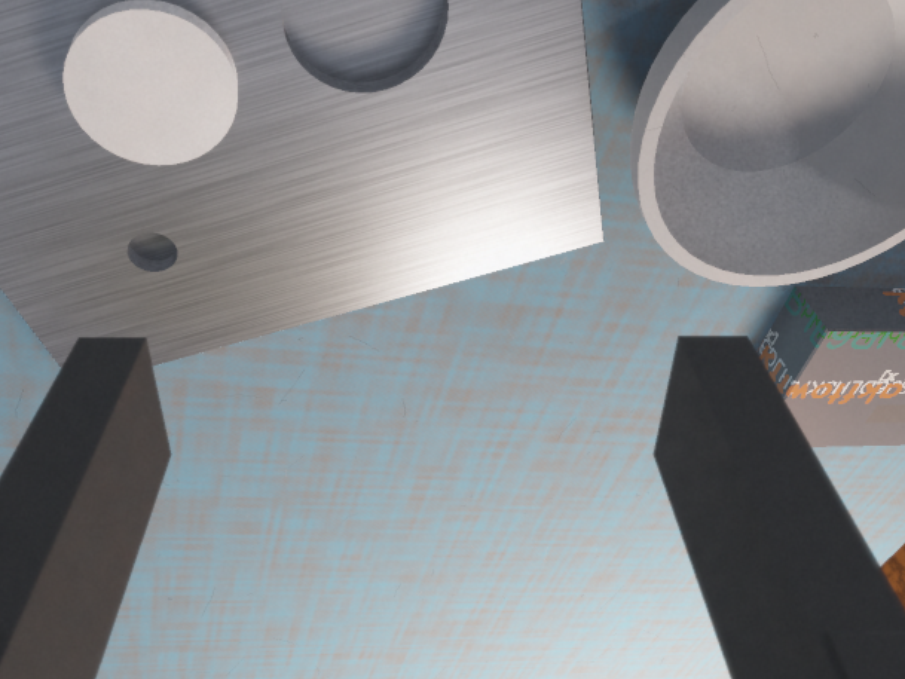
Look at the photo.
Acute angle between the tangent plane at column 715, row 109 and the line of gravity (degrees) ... 90
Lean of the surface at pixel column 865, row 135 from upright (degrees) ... 56
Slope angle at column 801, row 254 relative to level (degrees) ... 80
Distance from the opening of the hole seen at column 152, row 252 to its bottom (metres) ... 0.007
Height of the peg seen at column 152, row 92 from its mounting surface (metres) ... 0.007
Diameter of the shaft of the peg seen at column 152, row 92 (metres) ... 0.047
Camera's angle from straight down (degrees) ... 45
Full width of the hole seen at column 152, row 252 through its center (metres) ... 0.016
